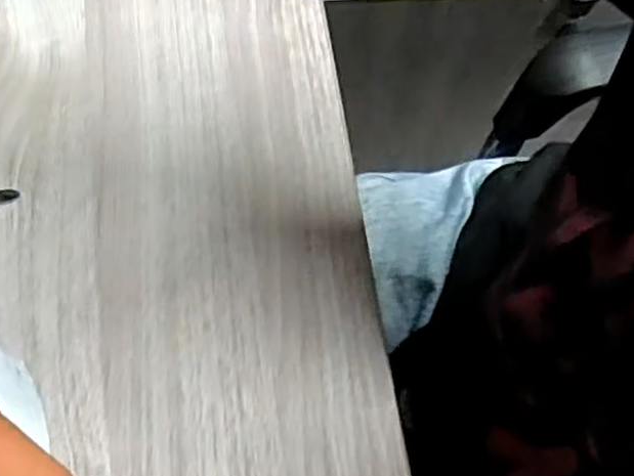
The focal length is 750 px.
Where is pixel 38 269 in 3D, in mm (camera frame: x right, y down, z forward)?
(-155, 18, 404)

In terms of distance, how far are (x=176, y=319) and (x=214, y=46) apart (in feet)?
0.570

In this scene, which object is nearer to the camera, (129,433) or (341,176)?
(129,433)

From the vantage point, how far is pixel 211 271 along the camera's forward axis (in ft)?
1.326

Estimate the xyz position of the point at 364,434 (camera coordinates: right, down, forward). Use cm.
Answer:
(2.3, 9.8, 37.5)

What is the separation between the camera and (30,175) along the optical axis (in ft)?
1.389

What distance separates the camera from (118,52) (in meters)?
0.462

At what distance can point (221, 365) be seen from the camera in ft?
1.268

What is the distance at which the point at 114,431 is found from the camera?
0.369m

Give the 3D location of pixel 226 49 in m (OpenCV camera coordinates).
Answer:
(-0.055, -0.115, 0.458)

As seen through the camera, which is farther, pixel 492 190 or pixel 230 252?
pixel 492 190

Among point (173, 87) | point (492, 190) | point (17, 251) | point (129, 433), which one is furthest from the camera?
point (492, 190)

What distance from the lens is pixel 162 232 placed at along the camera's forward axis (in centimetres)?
41.3

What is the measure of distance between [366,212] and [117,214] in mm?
231

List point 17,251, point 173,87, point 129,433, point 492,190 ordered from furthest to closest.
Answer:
point 492,190
point 173,87
point 17,251
point 129,433

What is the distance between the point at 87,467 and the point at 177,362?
6.9 cm

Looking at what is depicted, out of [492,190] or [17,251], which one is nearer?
[17,251]

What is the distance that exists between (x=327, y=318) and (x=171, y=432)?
10.1 cm

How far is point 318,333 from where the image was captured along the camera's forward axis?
39.7cm

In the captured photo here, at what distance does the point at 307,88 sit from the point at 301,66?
17 mm

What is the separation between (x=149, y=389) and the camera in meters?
0.378

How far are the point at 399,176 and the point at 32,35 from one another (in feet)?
1.048

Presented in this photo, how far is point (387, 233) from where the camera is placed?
575 mm
